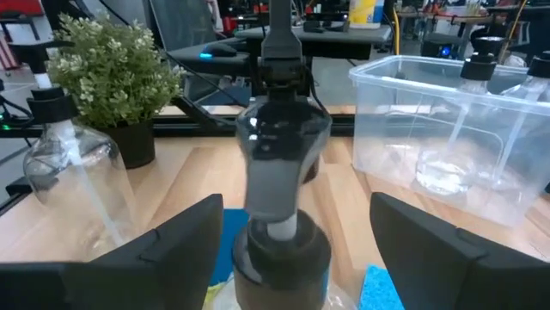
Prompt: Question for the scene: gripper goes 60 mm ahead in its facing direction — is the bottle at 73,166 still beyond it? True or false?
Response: true

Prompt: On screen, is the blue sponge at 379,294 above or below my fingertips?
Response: below

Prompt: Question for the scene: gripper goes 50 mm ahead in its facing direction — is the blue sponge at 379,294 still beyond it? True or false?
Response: true

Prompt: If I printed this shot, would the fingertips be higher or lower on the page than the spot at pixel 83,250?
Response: higher

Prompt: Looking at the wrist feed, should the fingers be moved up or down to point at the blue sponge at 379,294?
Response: down

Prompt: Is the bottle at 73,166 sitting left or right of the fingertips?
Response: left

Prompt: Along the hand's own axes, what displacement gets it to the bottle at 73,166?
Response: 181 mm left / 35 mm down / 122 mm forward

